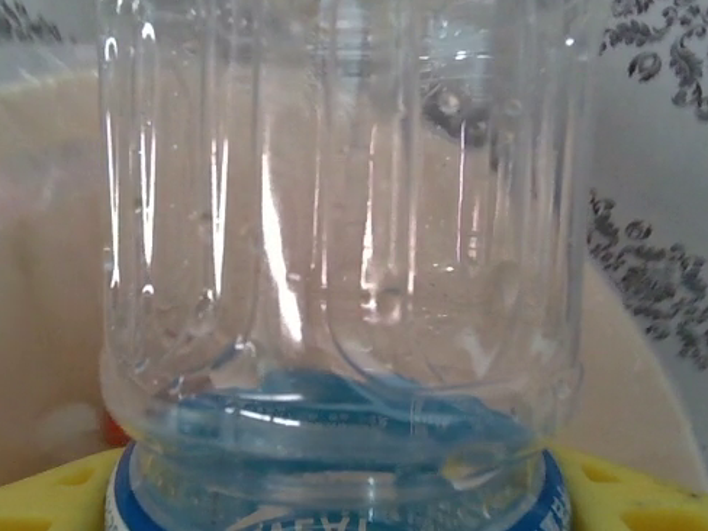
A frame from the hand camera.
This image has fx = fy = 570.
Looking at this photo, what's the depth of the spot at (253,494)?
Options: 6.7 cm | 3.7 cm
6.7 cm
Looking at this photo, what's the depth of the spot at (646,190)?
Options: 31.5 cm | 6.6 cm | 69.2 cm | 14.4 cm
31.5 cm
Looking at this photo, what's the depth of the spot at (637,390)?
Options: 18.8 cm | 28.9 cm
18.8 cm
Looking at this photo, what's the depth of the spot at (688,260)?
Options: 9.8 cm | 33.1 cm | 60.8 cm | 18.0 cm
33.1 cm
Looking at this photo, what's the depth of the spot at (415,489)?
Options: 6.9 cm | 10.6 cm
6.9 cm
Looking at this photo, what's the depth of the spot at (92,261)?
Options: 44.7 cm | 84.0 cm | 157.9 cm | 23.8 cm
23.8 cm
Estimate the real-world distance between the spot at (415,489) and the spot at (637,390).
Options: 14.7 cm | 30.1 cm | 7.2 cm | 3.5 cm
14.7 cm
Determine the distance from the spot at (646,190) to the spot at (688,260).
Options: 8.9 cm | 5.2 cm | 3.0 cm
5.2 cm
